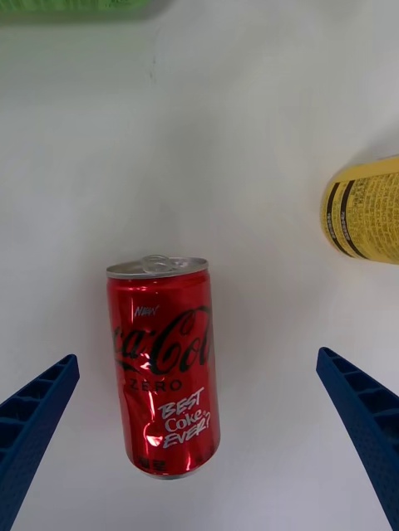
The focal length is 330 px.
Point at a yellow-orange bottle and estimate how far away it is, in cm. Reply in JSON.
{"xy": [362, 209], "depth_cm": 17.7}
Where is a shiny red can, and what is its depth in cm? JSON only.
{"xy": [165, 365], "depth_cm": 14.8}
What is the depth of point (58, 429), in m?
0.189
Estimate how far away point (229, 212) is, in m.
0.200
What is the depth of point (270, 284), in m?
0.214
